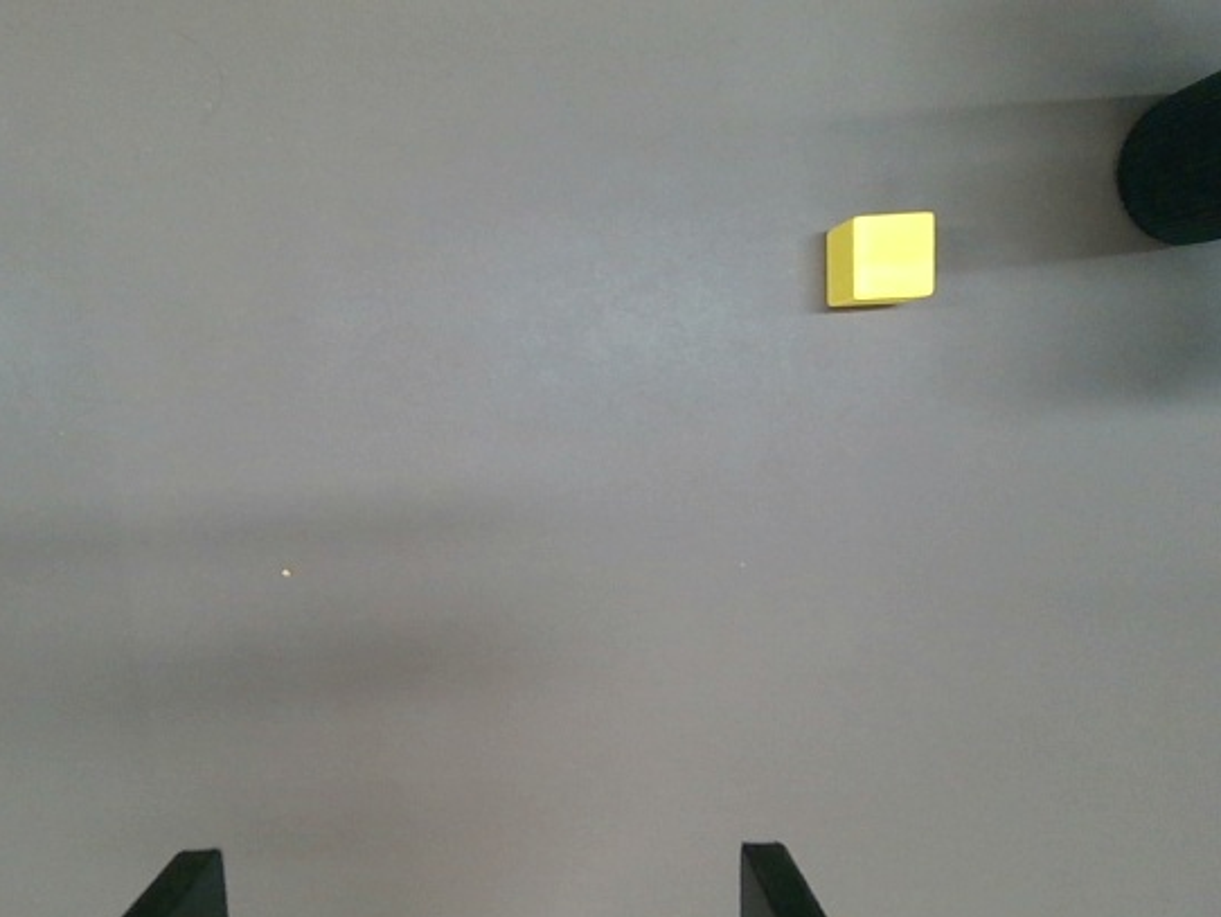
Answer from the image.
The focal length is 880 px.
The yellow block is roughly 6.2 centimeters across.
The depth of the dark ribbed cylinder is 50.8 centimeters.
Along the camera's viewing axis, the yellow block is 52.6 centimeters out.
The estimated distance from the dark ribbed cylinder seen at (1190, 156) to the yellow block seen at (879, 253) is 18.5 centimeters.
